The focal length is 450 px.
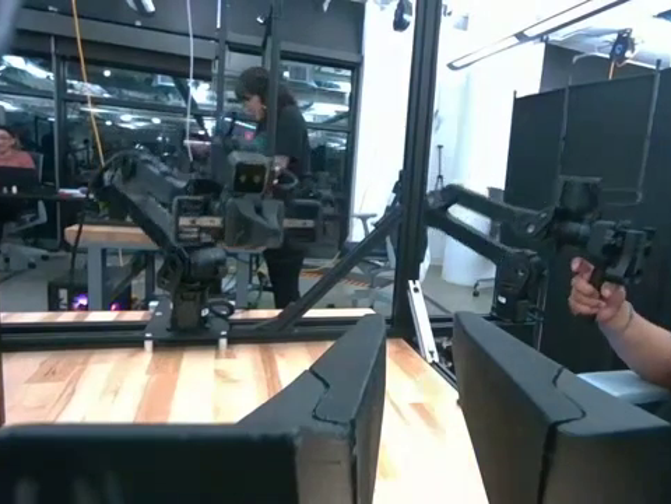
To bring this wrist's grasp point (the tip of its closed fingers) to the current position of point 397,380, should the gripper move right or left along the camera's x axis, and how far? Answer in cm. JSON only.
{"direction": "right", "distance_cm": 7.2}

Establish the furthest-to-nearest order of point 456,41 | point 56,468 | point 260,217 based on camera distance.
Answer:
point 456,41, point 260,217, point 56,468

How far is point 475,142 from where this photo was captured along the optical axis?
3755 mm

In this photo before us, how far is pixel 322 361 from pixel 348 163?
3.876 metres

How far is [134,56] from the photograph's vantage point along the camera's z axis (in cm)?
346.9

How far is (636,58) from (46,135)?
4443 mm

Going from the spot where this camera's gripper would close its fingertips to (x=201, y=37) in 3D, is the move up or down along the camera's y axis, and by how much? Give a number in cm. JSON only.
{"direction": "up", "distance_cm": 157.5}

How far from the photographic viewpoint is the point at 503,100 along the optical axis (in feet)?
11.614

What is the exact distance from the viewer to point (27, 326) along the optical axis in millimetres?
757

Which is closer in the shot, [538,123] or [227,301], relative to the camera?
[227,301]

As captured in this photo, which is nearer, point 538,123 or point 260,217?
point 260,217

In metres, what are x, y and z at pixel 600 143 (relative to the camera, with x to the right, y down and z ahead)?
(1.332, -0.547, 2.151)

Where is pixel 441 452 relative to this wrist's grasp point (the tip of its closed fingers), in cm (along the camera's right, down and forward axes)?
(9.5, 20.1, 37.9)

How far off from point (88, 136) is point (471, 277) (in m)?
3.438

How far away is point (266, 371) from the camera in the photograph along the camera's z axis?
0.680m

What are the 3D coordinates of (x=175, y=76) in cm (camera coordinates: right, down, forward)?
(-118.2, -130.6, 350.6)

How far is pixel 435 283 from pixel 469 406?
436.1 cm

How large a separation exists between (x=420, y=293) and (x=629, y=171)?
69.72 inches

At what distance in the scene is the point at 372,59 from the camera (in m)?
3.773

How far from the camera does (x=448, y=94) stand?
13.507 feet

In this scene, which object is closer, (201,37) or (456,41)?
(201,37)

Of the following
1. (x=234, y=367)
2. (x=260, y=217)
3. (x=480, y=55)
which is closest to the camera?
(x=260, y=217)

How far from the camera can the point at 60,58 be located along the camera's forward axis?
3.472 meters

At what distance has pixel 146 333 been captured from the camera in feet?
2.414

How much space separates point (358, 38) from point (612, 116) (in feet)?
7.434

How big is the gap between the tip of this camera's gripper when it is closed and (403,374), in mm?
610

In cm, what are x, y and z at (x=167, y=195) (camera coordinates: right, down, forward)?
(-24.3, -8.2, 68.6)
